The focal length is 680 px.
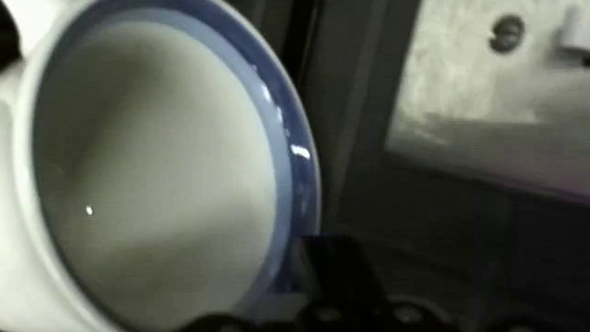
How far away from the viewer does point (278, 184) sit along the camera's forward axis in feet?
0.641

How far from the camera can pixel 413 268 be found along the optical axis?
7.07 inches

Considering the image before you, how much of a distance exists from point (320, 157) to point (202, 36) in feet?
0.161

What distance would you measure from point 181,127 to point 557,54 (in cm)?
9.5

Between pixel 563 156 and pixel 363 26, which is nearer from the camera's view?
pixel 563 156

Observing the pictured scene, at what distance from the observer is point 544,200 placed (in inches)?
6.24

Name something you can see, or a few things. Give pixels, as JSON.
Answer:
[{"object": "white mug", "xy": [161, 183]}]

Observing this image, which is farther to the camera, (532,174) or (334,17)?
(334,17)

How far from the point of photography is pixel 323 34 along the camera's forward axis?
207mm

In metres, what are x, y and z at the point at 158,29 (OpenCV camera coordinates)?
(-0.037, -0.037, 0.183)

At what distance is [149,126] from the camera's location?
0.618 ft

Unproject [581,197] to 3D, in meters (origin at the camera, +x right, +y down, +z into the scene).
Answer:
(0.059, 0.007, 0.151)

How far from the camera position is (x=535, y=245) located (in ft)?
0.523

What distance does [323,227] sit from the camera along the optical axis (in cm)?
20.0

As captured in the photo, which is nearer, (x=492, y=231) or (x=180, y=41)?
(x=492, y=231)

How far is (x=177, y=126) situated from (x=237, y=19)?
3.4 centimetres

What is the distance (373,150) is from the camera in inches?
7.51

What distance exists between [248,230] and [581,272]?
84 millimetres
